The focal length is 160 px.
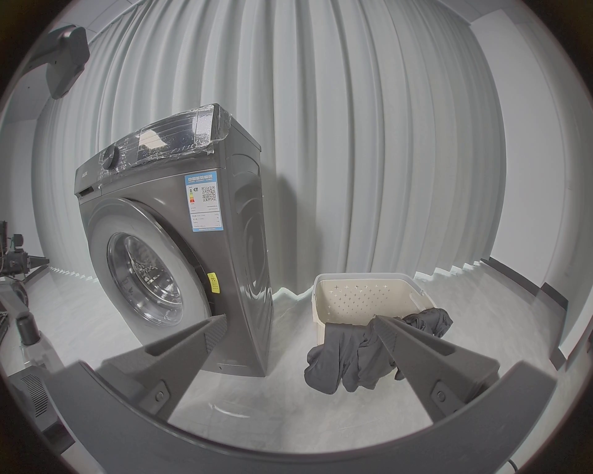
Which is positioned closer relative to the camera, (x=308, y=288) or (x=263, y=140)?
(x=263, y=140)

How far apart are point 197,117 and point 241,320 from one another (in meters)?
0.454

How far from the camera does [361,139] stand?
741 mm

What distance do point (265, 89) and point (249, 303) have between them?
93.3 cm

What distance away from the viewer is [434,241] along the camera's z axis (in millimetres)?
950

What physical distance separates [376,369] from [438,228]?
1.074m

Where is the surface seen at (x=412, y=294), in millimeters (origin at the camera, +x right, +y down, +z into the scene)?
(427, 210, 494)

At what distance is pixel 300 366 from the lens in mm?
546

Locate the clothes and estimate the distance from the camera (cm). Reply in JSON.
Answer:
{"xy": [352, 355], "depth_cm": 34.3}

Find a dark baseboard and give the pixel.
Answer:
[519,280]

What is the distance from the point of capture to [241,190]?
0.378m

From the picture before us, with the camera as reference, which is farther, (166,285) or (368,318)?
(368,318)

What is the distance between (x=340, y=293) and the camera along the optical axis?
1.986 ft

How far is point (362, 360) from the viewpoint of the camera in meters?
0.340

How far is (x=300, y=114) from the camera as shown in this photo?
0.648m

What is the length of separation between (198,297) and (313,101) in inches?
37.55

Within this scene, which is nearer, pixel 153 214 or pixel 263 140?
pixel 153 214

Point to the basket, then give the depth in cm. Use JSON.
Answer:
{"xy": [364, 296], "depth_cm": 60.1}

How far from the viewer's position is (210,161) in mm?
244

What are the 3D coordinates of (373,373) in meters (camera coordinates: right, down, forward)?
(0.206, 0.367, 0.324)
